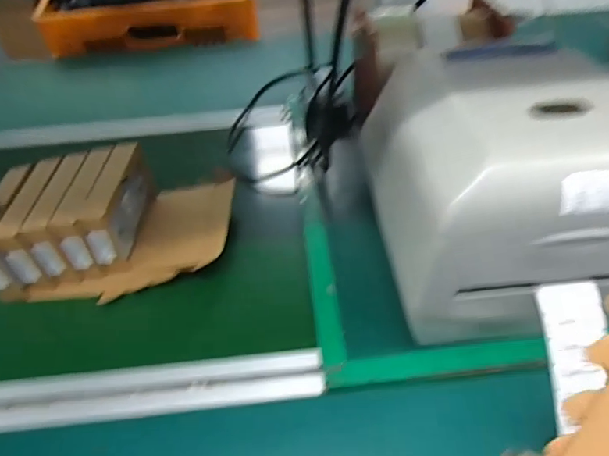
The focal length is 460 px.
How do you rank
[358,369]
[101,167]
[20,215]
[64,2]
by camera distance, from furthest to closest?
[64,2] > [101,167] > [20,215] > [358,369]

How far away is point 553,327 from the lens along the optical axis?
1.094 ft

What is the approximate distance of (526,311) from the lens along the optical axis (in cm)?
34.8

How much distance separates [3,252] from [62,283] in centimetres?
6.5

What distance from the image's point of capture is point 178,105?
848 millimetres

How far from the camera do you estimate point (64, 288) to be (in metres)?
0.479

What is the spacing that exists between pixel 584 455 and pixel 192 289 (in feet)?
1.306

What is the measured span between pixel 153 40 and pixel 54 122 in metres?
0.377

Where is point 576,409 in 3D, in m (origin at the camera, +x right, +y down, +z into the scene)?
(0.137, 0.091, 0.229)

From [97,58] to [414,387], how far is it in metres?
0.836

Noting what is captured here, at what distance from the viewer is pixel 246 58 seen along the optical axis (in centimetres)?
97.0

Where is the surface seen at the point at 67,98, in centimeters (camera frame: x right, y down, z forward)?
(-37.5, -20.5, 72.3)

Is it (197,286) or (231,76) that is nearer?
(197,286)

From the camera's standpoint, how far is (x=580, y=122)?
1.030 ft

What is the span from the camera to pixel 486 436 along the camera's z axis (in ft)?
1.305

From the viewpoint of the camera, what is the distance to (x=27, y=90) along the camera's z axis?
0.676 meters

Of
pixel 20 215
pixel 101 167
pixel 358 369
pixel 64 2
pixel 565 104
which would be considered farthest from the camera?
pixel 64 2

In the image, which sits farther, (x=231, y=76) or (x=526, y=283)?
(x=231, y=76)

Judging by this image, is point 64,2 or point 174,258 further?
point 64,2

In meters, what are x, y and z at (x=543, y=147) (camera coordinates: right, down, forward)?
(0.161, -0.054, 0.308)

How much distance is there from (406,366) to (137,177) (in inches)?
13.93

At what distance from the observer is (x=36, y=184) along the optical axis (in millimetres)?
484

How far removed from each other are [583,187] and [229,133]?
484 millimetres
